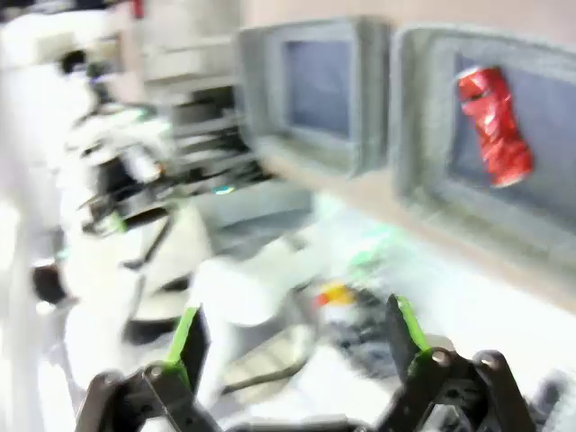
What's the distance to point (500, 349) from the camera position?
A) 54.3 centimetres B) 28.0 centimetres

A) 54.3 centimetres

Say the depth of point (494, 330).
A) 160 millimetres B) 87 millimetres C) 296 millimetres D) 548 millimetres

D) 548 millimetres

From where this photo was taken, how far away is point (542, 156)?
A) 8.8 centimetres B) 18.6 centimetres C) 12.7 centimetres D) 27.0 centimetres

D) 27.0 centimetres

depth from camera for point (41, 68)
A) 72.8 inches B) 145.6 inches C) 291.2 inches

B) 145.6 inches

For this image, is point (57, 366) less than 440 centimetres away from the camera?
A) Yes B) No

A) Yes

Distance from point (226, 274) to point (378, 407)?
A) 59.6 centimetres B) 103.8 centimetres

A) 59.6 centimetres

